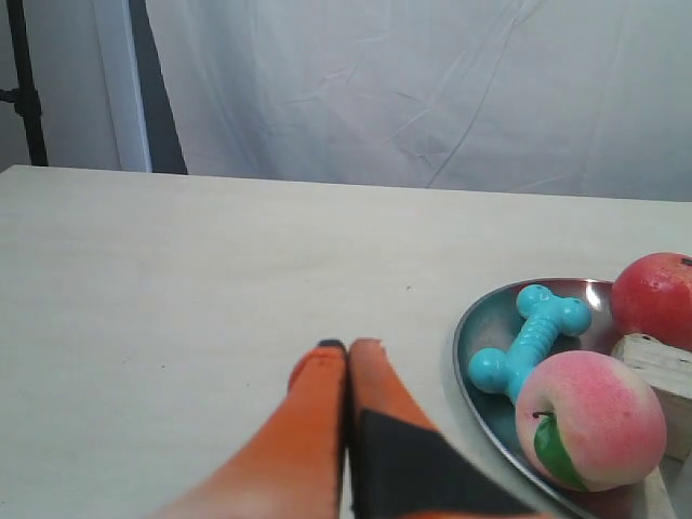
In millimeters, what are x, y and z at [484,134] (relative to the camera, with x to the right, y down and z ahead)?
(216, -155, 819)

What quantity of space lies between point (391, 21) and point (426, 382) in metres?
0.538

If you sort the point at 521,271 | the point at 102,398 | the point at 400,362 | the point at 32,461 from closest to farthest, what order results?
the point at 32,461
the point at 102,398
the point at 400,362
the point at 521,271

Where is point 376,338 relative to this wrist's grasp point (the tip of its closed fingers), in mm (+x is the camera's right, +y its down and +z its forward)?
(25, 52, 309)

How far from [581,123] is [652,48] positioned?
0.130 meters

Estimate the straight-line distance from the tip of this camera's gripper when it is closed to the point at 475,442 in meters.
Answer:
0.260

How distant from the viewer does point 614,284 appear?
446 millimetres

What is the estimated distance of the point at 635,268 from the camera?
433 millimetres

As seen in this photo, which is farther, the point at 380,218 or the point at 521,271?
the point at 380,218

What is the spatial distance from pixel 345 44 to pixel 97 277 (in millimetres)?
471

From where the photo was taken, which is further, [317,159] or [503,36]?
[317,159]

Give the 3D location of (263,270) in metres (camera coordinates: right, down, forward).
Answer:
(-0.078, 0.034, 0.510)

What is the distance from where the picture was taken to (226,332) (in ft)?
1.402

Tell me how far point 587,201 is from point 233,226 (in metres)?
0.457

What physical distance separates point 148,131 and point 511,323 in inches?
30.74

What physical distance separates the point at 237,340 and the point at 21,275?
8.64 inches

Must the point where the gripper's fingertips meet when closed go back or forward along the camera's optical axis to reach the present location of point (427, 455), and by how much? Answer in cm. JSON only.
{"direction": "back", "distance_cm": 4.7}

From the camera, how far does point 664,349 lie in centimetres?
35.9

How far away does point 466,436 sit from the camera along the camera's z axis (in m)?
0.348

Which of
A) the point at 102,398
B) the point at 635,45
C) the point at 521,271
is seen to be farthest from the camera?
the point at 635,45

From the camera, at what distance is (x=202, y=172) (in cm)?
89.4

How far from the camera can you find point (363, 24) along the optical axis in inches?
29.35

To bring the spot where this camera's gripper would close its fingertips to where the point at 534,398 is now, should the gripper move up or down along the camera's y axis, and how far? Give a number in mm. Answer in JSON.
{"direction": "down", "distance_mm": 64}

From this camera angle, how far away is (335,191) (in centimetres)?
68.1

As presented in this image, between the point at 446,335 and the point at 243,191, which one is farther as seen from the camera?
the point at 243,191

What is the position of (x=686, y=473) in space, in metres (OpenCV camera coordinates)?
(0.212, 0.148, 0.333)

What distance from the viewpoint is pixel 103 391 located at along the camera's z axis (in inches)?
14.43
